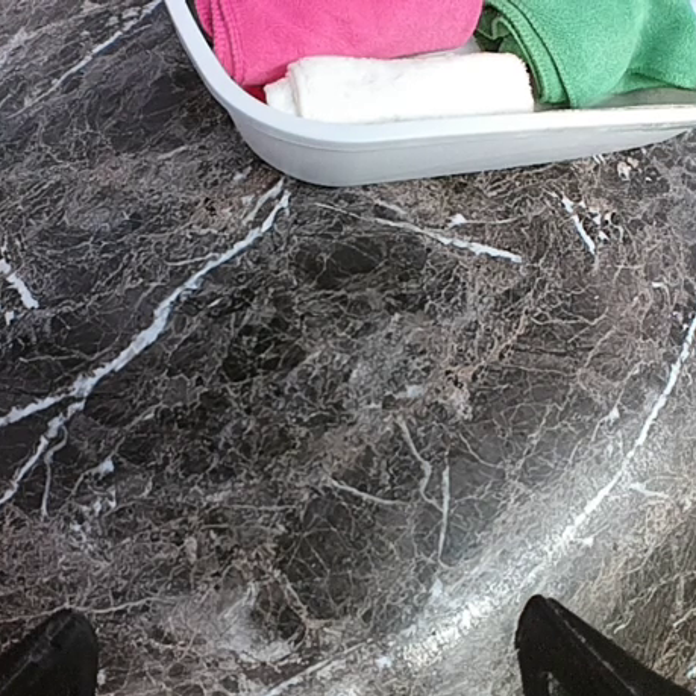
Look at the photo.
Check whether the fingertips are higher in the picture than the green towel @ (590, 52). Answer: no
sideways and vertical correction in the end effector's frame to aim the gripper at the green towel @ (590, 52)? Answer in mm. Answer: 176 to the right, 163 up
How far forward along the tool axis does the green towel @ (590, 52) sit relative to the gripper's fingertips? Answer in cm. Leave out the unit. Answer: 23.9
